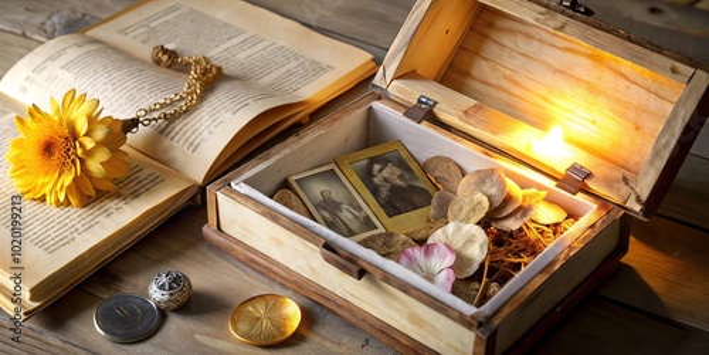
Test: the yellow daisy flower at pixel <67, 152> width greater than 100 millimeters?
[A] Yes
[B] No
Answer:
[B] No
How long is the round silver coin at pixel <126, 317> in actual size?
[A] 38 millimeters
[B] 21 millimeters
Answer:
[A] 38 millimeters
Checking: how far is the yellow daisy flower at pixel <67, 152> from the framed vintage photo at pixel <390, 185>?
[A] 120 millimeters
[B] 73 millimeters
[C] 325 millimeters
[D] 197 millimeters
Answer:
[D] 197 millimeters
